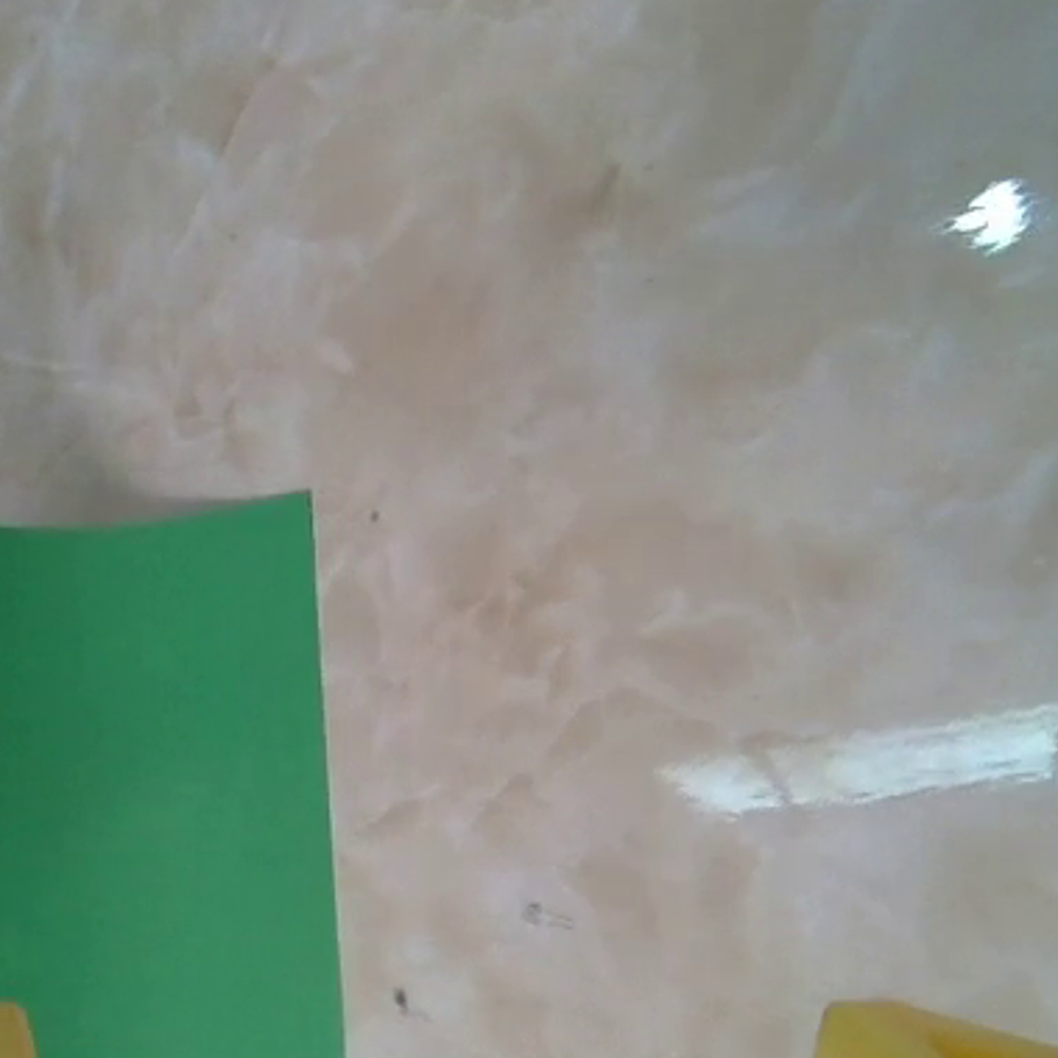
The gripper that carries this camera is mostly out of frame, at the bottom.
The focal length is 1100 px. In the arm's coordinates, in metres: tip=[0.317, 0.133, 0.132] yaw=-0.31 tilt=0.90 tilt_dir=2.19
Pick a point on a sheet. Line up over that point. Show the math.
Sheet: at (4, 827)
Spot straight below the gripper: (946, 873)
Error right in the picture ≈ -0.232 m
Error up in the picture ≈ -0.009 m, after correcting for the viewing angle (in raw pixels, the point is above the landing spot)
Picture right, in the arm's axes = (cos(yaw), sin(yaw)) = (cos(-0.31), sin(-0.31)) = (0.952, -0.305)
Picture up, in the arm's axes = (-sin(yaw), cos(yaw)) = (0.305, 0.952)
Move = error right * picture right + error up * picture up = -0.232 * (0.952, -0.305) + (-0.009) * (0.305, 0.952) = (-0.224, 0.062) m
Target = tip + move = (0.317, 0.133) + (-0.224, 0.062) = (0.093, 0.195) m
Distance to move = sqrt((-0.224)^2 + 0.062^2) = 0.232 m
Already lined up (within 0.02 m)? 0.232 >= 0.02, so no
